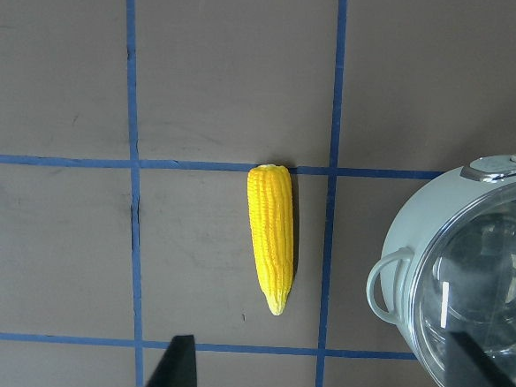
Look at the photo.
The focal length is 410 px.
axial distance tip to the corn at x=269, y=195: 11.7 inches
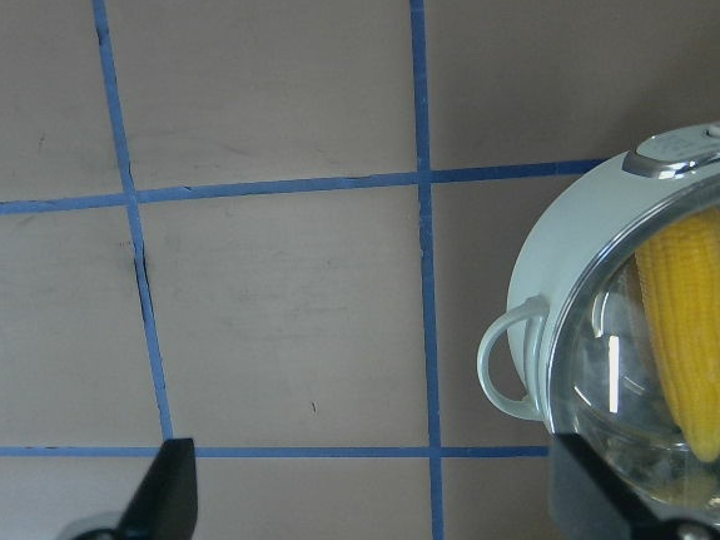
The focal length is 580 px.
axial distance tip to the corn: 7.5 inches
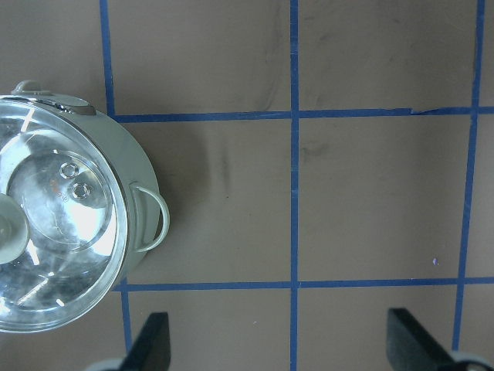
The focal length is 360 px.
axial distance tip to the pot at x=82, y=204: 10.9 inches
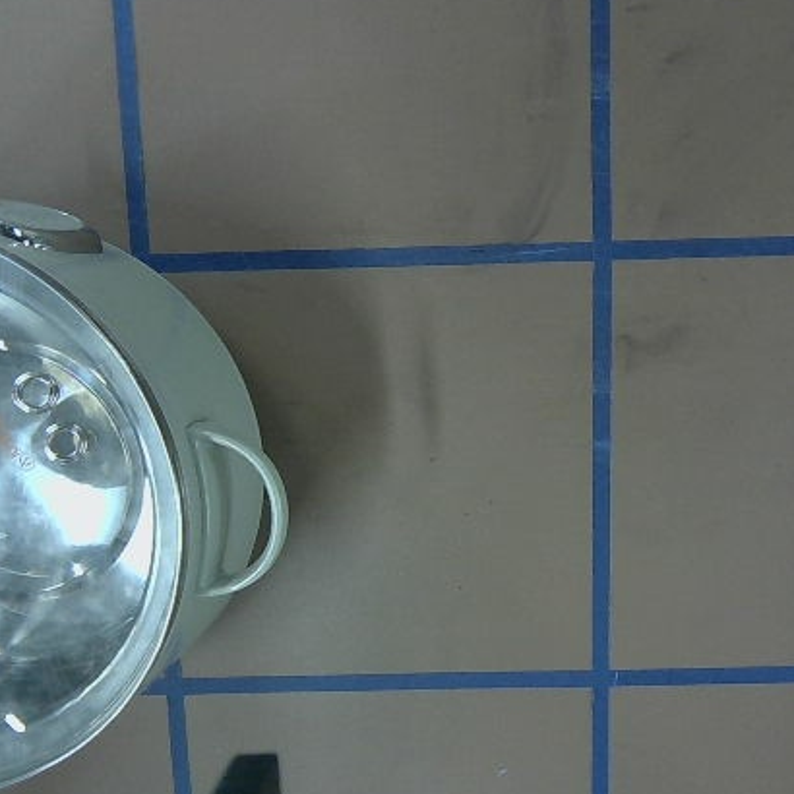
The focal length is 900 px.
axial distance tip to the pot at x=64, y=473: 10.9 inches
